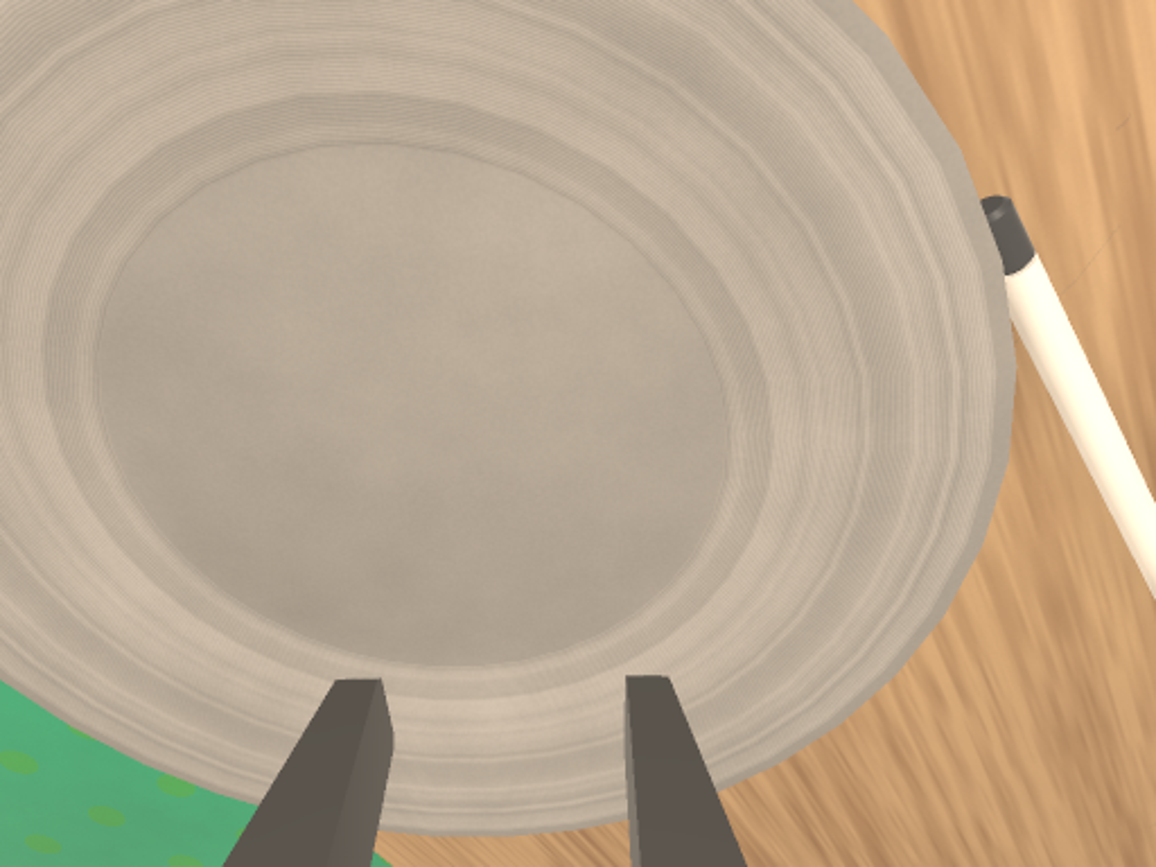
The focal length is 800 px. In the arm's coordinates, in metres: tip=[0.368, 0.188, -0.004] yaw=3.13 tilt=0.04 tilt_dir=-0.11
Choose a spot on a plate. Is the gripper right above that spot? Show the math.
Plate: pixel (482, 382)
Going straight down, the gripper lands at: (542, 423)
Offset right in the picture ≈ -0.012 m
Offset up in the picture ≈ 0.010 m
Picture right, in the arm's axes = (cos(yaw), sin(yaw)) = (cos(3.13), sin(3.13)) = (-1.000, 0.012)
Picture up, in the arm's axes = (-sin(yaw), cos(yaw)) = (-0.012, -1.000)
Move = offset right × picture right + offset up × picture up = -0.012 × (-1.000, 0.012) + 0.010 × (-0.012, -1.000) = (0.012, -0.010) m
Target = tip + move = (0.368, 0.188) + (0.012, -0.010) = (0.380, 0.178) m
Length of the move = √(0.012² + (-0.010)²) = 0.016 m
Lined up (within 0.02 m)? 0.016 < 0.02, so yes
